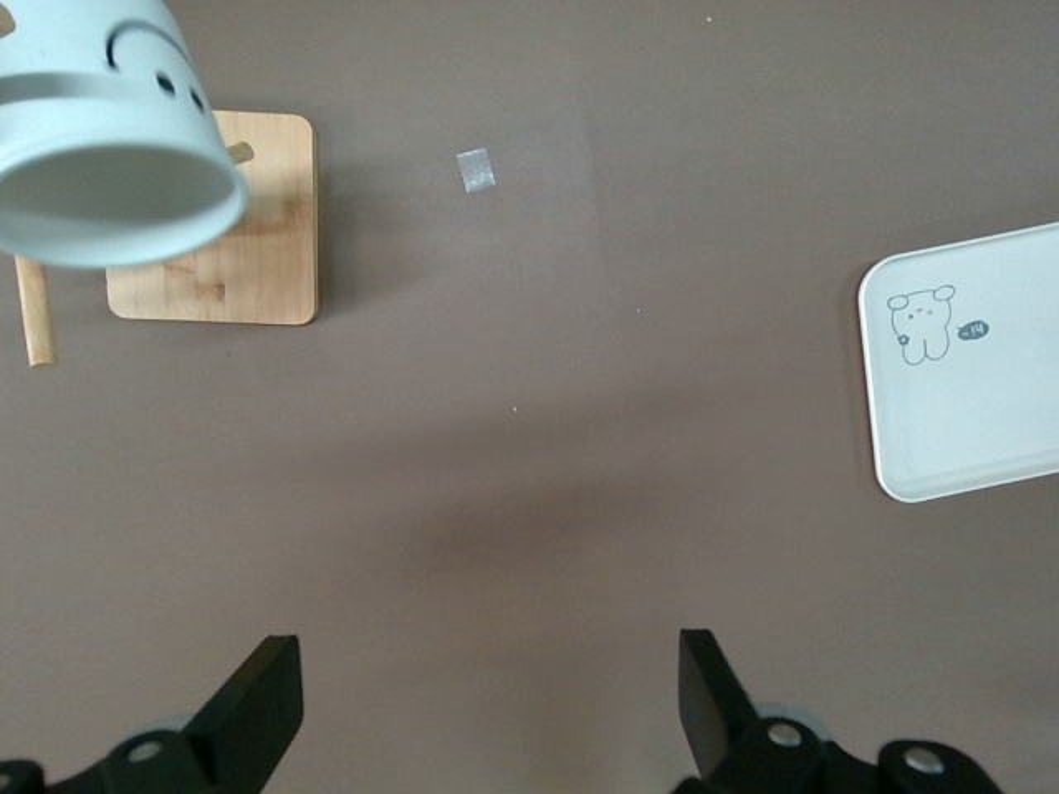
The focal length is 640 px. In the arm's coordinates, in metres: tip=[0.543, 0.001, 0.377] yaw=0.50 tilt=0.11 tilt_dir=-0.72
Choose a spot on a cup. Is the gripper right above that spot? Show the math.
Cup: at (119, 174)
Going straight down, the gripper lands at: (505, 391)
Offset right in the image ≈ -0.151 m
Offset up in the image ≈ 0.137 m
Image right, in the arm's axes = (cos(yaw), sin(yaw)) = (cos(0.50), sin(0.50)) = (0.878, 0.479)
Image up, in the arm's axes = (-sin(yaw), cos(yaw)) = (-0.479, 0.878)
Move = offset right * image right + offset up * image up = -0.151 * (0.878, 0.479) + 0.137 * (-0.479, 0.878) = (-0.198, 0.048) m
Target = tip + move = (0.543, 0.001) + (-0.198, 0.048) = (0.345, 0.049) m
Distance to move = sqrt((-0.198)^2 + 0.048^2) = 0.204 m
Lined up (within 0.02 m)? 0.204 >= 0.02, so no
